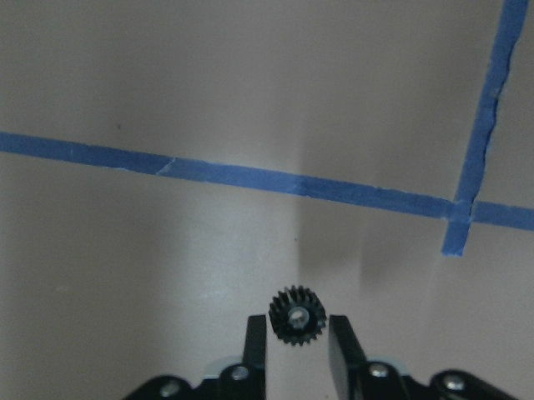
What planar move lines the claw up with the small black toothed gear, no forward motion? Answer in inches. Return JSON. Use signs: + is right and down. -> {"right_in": 0.0, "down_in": -0.5}
